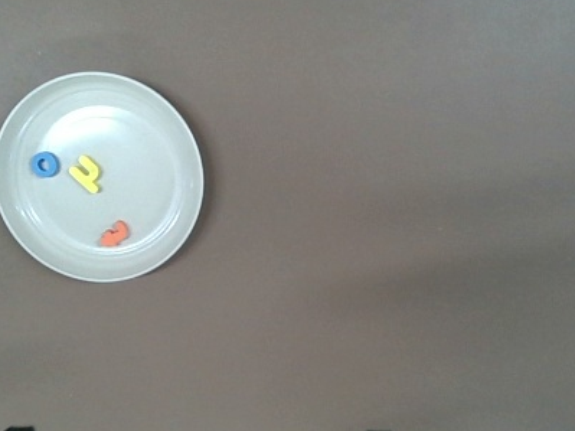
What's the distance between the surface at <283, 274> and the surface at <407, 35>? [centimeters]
26.0
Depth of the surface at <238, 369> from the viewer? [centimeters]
59.1
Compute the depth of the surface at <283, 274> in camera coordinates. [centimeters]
57.5
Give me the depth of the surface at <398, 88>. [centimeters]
55.0
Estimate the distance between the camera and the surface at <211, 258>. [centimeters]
56.5
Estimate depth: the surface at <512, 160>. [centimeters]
57.6
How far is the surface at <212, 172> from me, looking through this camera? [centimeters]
54.8
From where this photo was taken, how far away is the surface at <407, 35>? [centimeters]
54.2
